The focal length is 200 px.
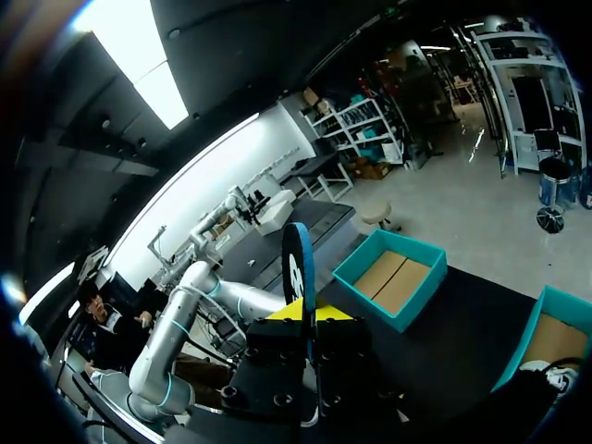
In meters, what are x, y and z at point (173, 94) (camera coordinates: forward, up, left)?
(1.128, 1.222, 1.260)

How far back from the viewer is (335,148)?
14.809 feet

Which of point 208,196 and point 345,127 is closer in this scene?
point 345,127

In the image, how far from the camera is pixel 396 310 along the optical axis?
64.0cm

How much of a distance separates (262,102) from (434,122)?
184.78 inches

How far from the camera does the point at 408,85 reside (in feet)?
12.201

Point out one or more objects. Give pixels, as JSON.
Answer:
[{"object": "insole", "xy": [298, 263]}]

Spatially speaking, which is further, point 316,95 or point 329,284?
point 316,95

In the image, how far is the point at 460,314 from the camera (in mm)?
458

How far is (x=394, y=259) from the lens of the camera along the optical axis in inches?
32.88

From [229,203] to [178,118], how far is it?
4.366 feet

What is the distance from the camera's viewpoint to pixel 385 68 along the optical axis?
2.191 m

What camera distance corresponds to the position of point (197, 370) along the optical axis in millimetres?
987

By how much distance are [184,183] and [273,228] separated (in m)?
3.307

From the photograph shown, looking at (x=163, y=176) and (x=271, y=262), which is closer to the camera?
(x=271, y=262)

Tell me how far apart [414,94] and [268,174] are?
4492 millimetres

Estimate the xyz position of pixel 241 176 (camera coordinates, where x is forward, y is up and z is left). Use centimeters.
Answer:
(430.0, 122.3, 162.7)

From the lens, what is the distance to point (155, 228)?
369.2cm
